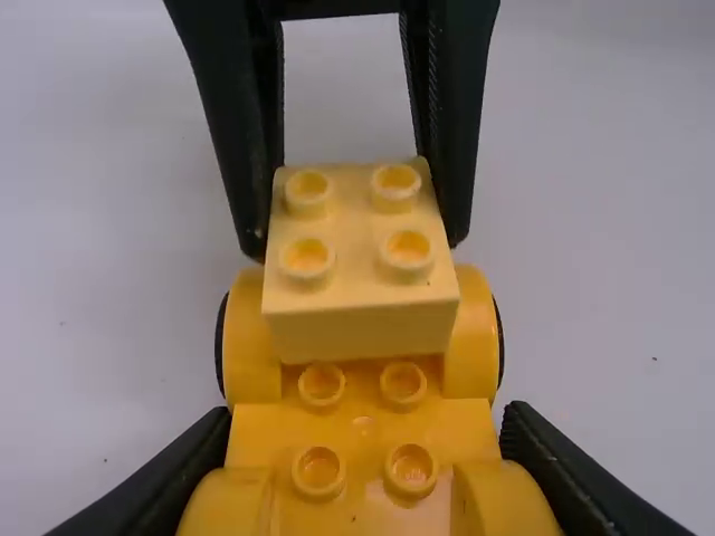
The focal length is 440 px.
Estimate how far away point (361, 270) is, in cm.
7.5
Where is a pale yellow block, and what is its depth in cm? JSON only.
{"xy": [360, 229], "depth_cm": 8.0}
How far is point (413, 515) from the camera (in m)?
0.074
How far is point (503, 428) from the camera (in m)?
0.089
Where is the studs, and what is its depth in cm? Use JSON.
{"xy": [323, 383], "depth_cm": 8.7}
